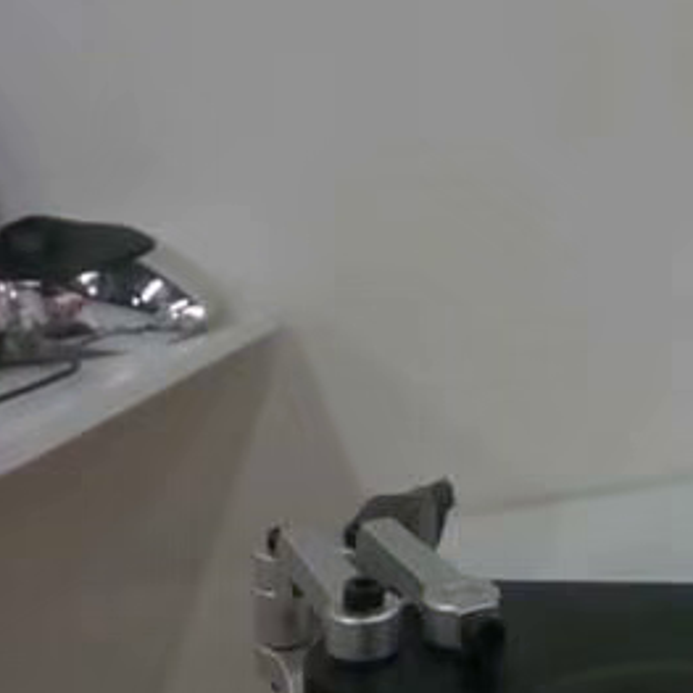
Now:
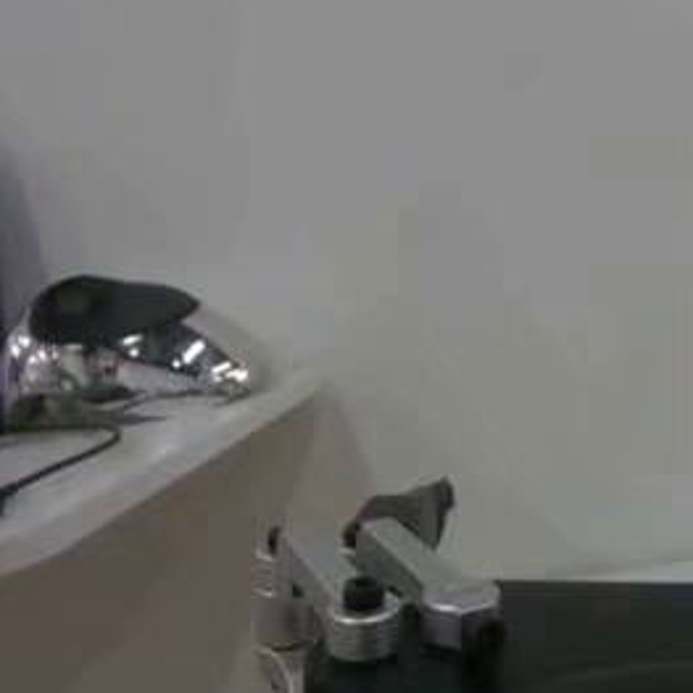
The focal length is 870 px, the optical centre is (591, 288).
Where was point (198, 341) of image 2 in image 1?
[156, 279]
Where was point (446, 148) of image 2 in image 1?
[398, 91]
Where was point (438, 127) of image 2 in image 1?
[390, 70]
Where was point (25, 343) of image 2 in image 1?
out of view
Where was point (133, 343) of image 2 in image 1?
[90, 281]
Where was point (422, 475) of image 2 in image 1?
[379, 410]
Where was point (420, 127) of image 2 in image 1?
[372, 70]
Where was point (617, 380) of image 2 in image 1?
[566, 317]
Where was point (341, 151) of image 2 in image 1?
[294, 93]
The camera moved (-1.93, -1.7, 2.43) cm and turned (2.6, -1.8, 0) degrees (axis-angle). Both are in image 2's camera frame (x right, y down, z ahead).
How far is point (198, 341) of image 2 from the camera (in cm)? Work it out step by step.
Match in image 1: (156, 279)
Lens distortion: small
Without the rotation = (156, 279) rotated by (-2.6, 1.8, 0) degrees = (189, 318)
Disparity in y = 318 − 341 = -23 px
Pixels from centre = 318 − 288 = 30 px
Depth = (focal length × move down − pixels from centre × move ahead) ÷ disparity = (870 × (-1.7) − 30 × 2.43) ÷ (-23) = (-1479 − 72.9) ÷ (-23) = -1551.9 ÷ (-23) = 67.5 cm
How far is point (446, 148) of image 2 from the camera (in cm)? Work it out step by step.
Match in image 1: (398, 91)
Lens distortion: small
Without the rotation = (398, 91) rotated by (-2.6, 1.8, 0) degrees = (428, 133)
Disparity in x = 428 − 446 = -18 px
Pixels from centre = 428 − 591 = -163 px
Depth = (focal length × move right − pixels from centre × move ahead) ÷ disparity = (870 × (-1.93) − (-163) × 2.43) ÷ (-18) = (-1679.1 − (-396.09)) ÷ (-18) = -1283.01 ÷ (-18) = 71.3 cm
